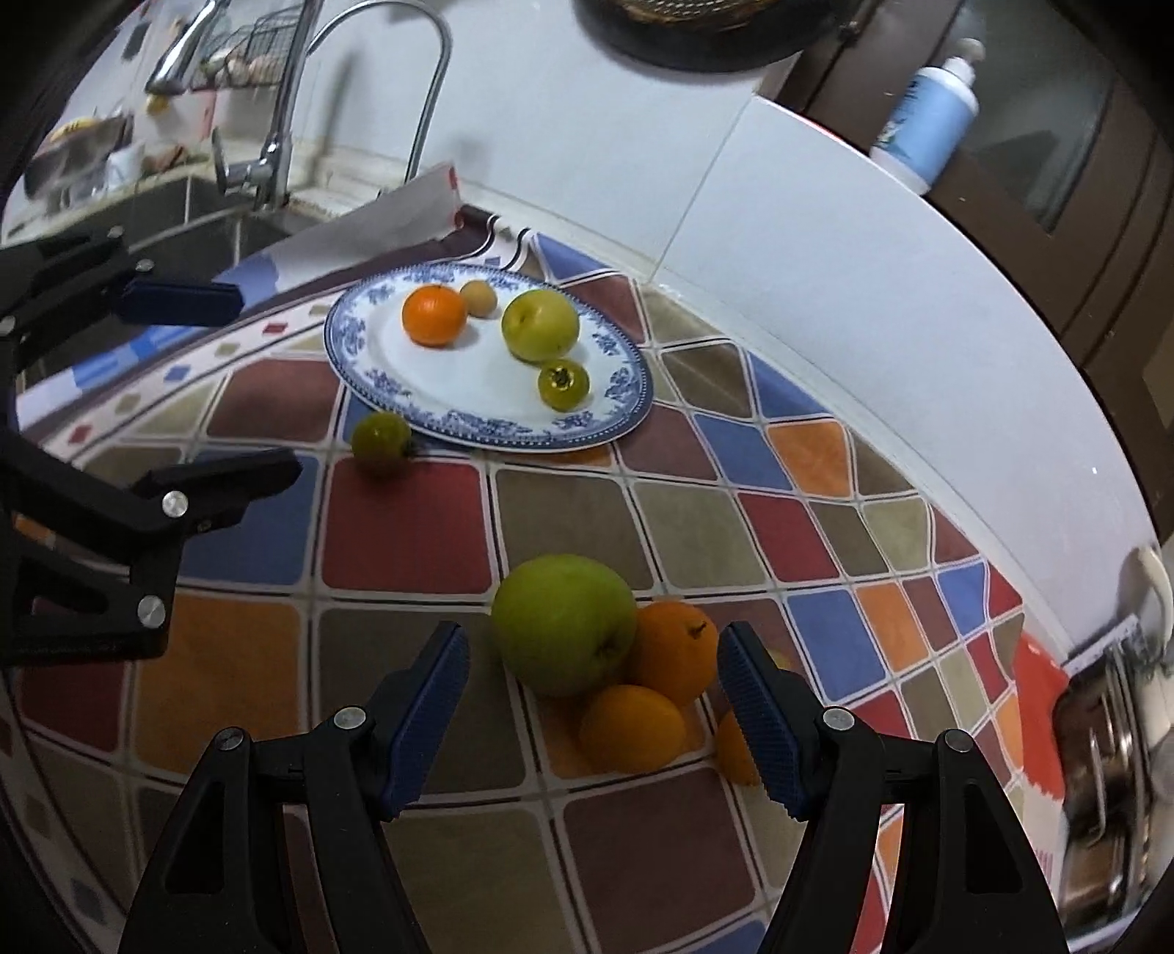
Q1. If you set aside whichever of the small round orange-yellow fruit at (x=629, y=730) and the orange at (x=434, y=310) is farther from the camera, is the orange at (x=434, y=310) what remains?
A1. No.

Q2. To bring the small round orange-yellow fruit at (x=629, y=730) toward the orange at (x=434, y=310), should the gripper drag it leftward in the image?
A2. Yes.

